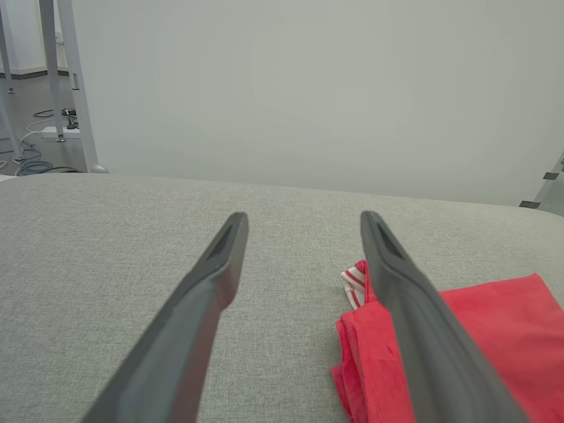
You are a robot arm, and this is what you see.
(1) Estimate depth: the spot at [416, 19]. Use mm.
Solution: 542 millimeters, roughly.
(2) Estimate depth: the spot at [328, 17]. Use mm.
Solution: 545 millimeters, roughly.
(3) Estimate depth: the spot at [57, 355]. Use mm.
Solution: 208 millimeters, roughly.
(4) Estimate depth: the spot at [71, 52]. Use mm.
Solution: 584 millimeters, roughly.
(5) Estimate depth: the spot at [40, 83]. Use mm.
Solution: 2260 millimeters, roughly.
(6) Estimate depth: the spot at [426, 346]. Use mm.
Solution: 61 millimeters, roughly.
